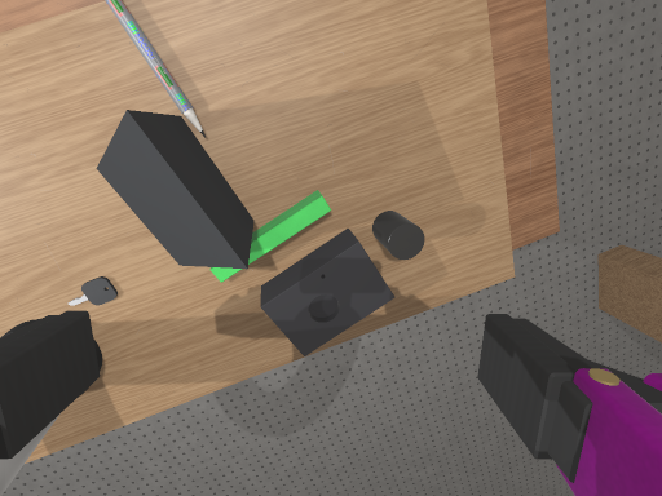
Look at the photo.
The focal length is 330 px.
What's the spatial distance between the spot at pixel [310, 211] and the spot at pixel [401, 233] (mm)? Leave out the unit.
85
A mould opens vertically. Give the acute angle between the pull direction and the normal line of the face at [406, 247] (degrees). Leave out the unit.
0
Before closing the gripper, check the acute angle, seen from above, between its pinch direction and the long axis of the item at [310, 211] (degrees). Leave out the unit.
33
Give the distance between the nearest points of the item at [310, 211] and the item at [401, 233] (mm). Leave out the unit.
55
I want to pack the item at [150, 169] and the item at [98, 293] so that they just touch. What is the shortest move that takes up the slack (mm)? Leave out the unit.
62
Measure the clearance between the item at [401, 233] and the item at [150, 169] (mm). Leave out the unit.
121
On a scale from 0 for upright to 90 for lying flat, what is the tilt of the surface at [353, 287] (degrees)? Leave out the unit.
90
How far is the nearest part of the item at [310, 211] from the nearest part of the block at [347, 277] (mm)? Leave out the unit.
35
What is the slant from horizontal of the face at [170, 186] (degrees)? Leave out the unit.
54
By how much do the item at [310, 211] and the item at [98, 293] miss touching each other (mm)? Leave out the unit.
99
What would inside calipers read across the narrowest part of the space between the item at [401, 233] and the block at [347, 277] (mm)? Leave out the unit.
18
